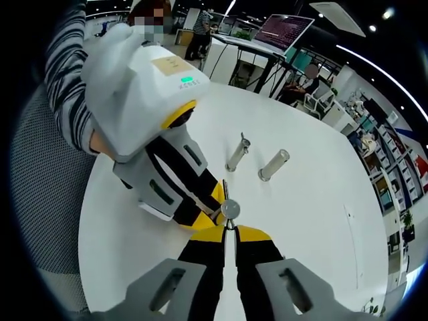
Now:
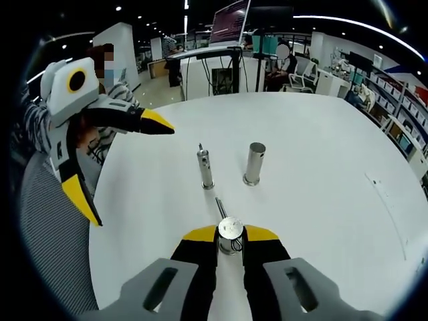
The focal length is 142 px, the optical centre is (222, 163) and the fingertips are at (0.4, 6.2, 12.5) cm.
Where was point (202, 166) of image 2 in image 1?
[238, 151]
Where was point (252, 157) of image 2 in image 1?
[276, 159]
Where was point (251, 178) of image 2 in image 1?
[265, 175]
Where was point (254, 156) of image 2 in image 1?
[278, 159]
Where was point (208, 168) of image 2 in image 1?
[242, 155]
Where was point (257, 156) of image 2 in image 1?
[282, 161]
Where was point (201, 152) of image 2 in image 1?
[245, 141]
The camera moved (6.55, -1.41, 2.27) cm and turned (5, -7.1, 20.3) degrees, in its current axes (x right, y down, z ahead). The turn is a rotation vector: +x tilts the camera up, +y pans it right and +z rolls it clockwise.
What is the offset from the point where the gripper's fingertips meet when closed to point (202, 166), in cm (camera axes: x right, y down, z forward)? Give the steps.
Same point in image 1: (238, 151)
Lens distortion: small
Corrected for the turn = (238, 151) rotated by (-5, 7.1, -20.3) degrees = (253, 155)
Disparity in x = 253 − 202 = 51 px
Pixels from centre = 253 − 222 = 31 px
Depth = (focal length × move right − pixels from centre × move ahead) ÷ disparity = (142 × 6.55 − 31 × 2.27) ÷ 51 = (930.1 − 70.37) ÷ 51 = 859.73 ÷ 51 = 16.9 cm
Right of the camera = (x − centre x) × depth ÷ focal length = (202 − 222) × 16.9 ÷ 142 = -2.4 cm
Down from the camera = (y − centre y) × depth ÷ focal length = (166 − 163) × 16.9 ÷ 142 = 0.4 cm
From the fingertips = (right, down, depth) − fingertips = (-2.4, 0.4, 16.9) − (0.4, 6.2, 12.5) = (-2.8, -5.8, 4.4) cm
Between the fingers? no
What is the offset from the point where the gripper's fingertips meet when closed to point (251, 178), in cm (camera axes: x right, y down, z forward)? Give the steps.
Same point in image 1: (265, 175)
Lens distortion: small
Corrected for the turn = (265, 175) rotated by (-5, 7.1, -20.3) degrees = (289, 168)
Disparity in x = 289 − 251 = 38 px
Pixels from centre = 289 − 222 = 67 px
Depth = (focal length × move right − pixels from centre × move ahead) ÷ disparity = (142 × 6.55 − 67 × 2.27) ÷ 38 = (930.1 − 152.09) ÷ 38 = 778.01 ÷ 38 = 20.5 cm
Right of the camera = (x − centre x) × depth ÷ focal length = (251 − 222) × 20.5 ÷ 142 = 4.2 cm
Down from the camera = (y − centre y) × depth ÷ focal length = (178 − 163) × 20.5 ÷ 142 = 2.2 cm
From the fingertips = (right, down, depth) − fingertips = (4.2, 2.2, 20.5) − (0.4, 6.2, 12.5) = (3.8, -4.0, 8.0) cm
Between the fingers? no
